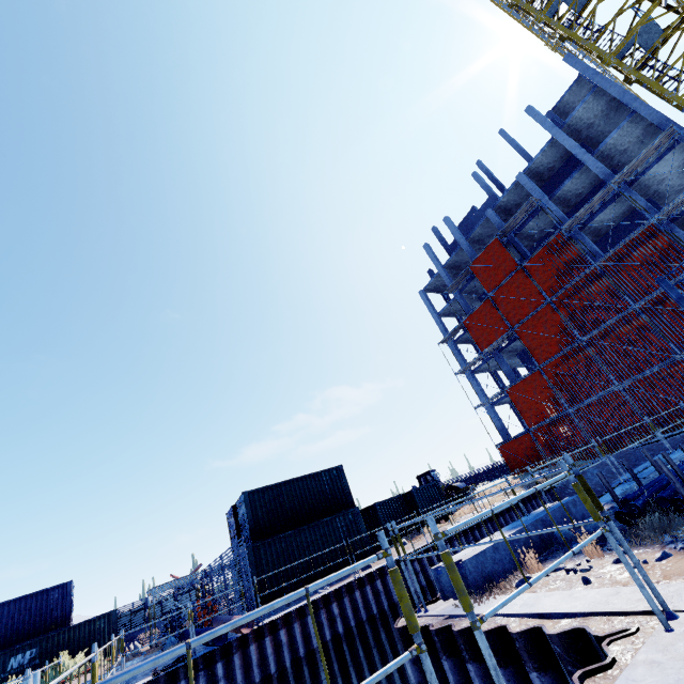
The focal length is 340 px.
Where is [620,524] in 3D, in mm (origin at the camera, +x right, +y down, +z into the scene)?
(5091, 3332, 6254)

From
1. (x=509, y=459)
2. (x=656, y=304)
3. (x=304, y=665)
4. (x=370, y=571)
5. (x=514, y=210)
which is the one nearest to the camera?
(x=304, y=665)

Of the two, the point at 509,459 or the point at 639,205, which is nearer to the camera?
the point at 639,205

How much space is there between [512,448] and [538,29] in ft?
179

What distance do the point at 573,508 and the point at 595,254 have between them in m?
26.6

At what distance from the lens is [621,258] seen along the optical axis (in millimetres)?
23859

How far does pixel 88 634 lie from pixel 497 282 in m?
40.2

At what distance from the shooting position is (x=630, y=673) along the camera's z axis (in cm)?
242

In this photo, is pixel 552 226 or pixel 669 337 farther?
pixel 552 226

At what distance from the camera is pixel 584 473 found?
21.9m

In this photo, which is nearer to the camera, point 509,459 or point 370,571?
point 370,571

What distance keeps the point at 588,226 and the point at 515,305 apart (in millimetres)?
8041

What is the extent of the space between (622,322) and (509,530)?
24.3 meters

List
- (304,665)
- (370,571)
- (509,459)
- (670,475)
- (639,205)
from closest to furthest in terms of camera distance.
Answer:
(670,475)
(304,665)
(370,571)
(639,205)
(509,459)

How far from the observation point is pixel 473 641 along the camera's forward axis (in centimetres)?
436

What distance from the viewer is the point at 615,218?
28062mm

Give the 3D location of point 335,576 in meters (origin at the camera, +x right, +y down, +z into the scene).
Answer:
(-0.04, 1.39, 2.03)

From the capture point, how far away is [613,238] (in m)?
29.2

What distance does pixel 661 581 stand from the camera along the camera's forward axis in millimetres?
3576

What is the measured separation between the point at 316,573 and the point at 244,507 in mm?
5007

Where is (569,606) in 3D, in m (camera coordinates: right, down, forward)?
(2.53, 2.95, 3.81)

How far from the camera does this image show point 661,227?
22016mm

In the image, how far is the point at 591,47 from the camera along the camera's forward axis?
15.5 metres
